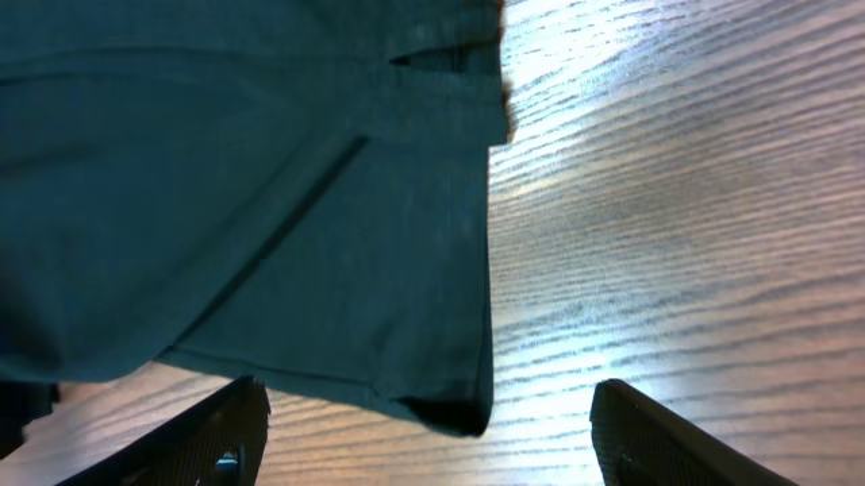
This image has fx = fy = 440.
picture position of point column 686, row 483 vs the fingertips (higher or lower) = lower
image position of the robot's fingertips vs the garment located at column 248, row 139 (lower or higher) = lower
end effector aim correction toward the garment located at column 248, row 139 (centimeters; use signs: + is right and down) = -8.7, -2.9
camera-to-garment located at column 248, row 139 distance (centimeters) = 20.8
